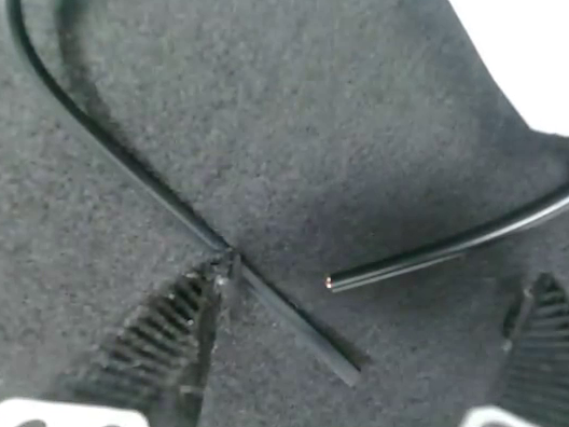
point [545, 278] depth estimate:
113 mm
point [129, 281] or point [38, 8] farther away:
Point [129, 281]
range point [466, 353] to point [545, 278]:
31 mm
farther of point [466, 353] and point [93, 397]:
Point [466, 353]
